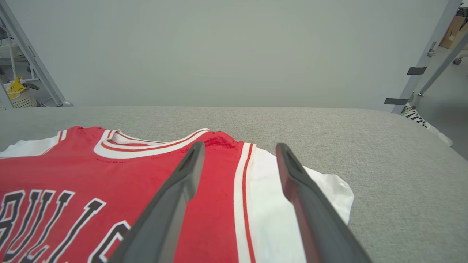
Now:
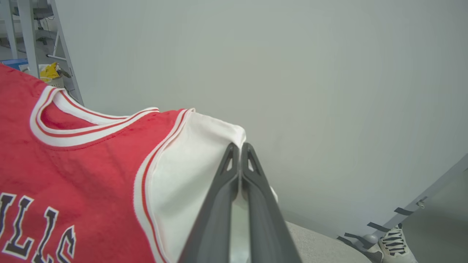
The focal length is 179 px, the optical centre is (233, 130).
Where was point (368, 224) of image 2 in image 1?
[385, 101]
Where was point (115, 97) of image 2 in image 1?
[87, 61]
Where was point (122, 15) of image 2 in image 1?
out of view
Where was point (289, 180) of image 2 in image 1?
[295, 82]
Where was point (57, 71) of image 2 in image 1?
[23, 84]
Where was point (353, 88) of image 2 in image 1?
out of view
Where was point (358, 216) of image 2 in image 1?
[373, 95]
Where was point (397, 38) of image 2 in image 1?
out of view
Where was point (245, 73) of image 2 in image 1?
out of view
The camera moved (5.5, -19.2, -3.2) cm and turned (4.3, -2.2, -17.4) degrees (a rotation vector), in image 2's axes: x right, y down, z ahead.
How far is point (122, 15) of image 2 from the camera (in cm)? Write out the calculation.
Same point in image 1: out of view, so can't triangulate
Depth ≈ 46.9 cm
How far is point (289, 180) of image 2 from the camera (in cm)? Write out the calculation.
Same point in image 1: (295, 82)
Lens distortion: small
With the camera's turn undone = (295, 82) rotated by (-4.3, 2.2, 17.4) degrees = (311, 117)
Disparity in y = 117 - 180 = -63 px
Pixels from centre = 117 - 130 = -13 px
Depth = (focal length × move down - pixels from centre × move ahead) / disparity = (179 × (-19.2) - (-13) × (-3.2)) / (-63) = (-3436.8 - 41.6) / (-63) = -3478.4 / (-63) = 55.2 cm
